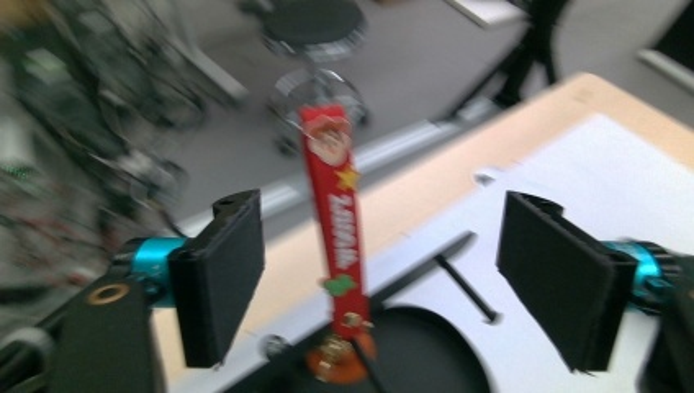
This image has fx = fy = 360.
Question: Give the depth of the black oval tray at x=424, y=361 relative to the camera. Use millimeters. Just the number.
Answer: 336

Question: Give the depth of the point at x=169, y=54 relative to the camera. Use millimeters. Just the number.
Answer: 1588

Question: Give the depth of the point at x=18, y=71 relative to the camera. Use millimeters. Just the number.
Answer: 986

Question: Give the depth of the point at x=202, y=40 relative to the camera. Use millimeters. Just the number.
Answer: 1704

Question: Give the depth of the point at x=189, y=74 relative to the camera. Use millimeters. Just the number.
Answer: 1540

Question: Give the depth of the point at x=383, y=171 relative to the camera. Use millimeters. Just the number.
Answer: 1272

